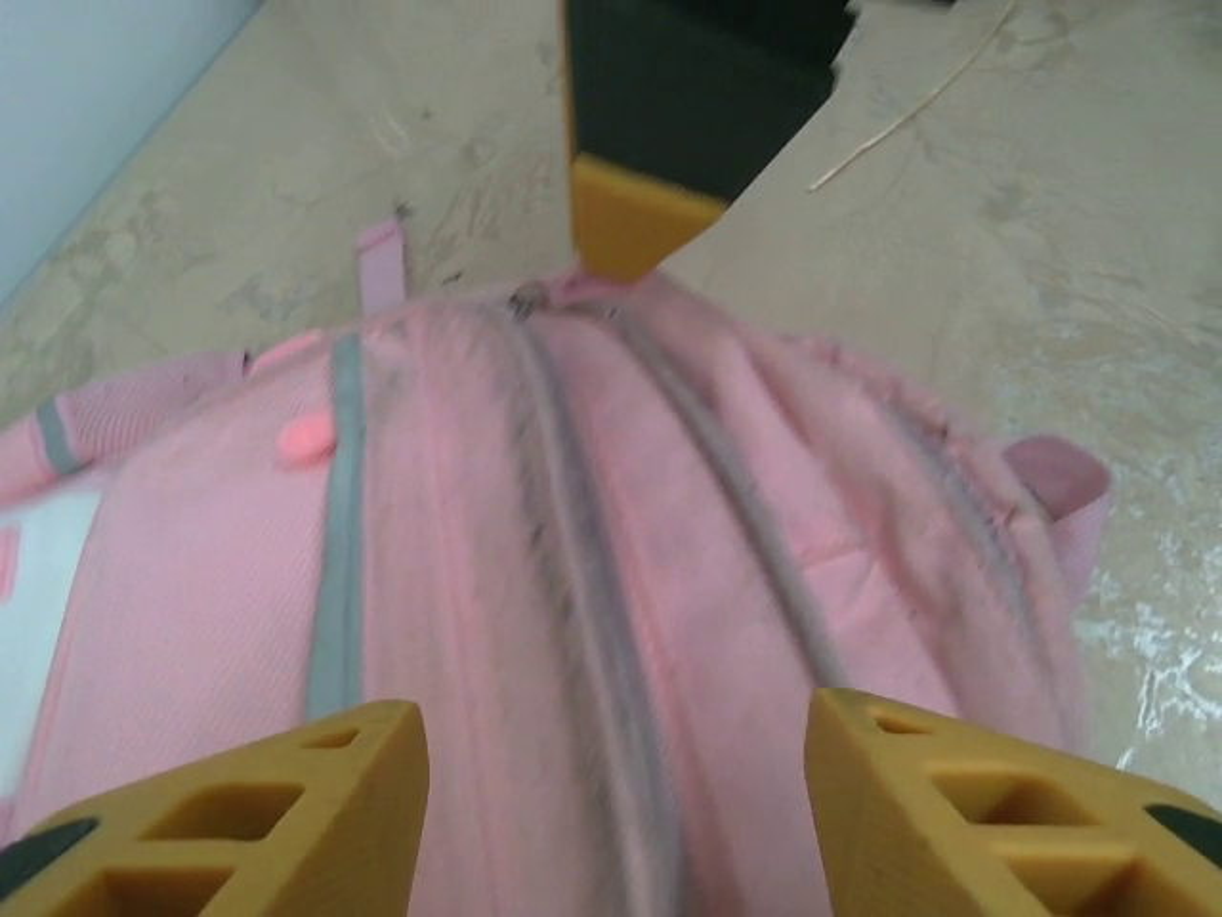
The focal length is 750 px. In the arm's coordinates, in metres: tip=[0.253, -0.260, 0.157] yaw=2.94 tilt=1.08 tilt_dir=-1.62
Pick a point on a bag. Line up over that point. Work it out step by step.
Bag: pixel (631, 514)
Spot straight below the gripper: (679, 795)
Offset right in the image ≈ -0.007 m
Offset up in the image ≈ 0.056 m
Image right, in the arm's axes = (cos(yaw), sin(yaw)) = (cos(2.94), sin(2.94)) = (-0.980, 0.200)
Image up, in the arm's axes = (-sin(yaw), cos(yaw)) = (-0.200, -0.980)
Move = offset right · image right + offset up · image up = -0.007 · (-0.980, 0.200) + 0.056 · (-0.200, -0.980) = (-0.004, -0.056) m
Goal = tip + move = (0.253, -0.260) + (-0.004, -0.056) = (0.249, -0.316) m
Length of the move = √((-0.004)² + (-0.056)²) = 0.056 m
Lined up before moving (within 0.02 m)? 0.056 ≥ 0.02, so no
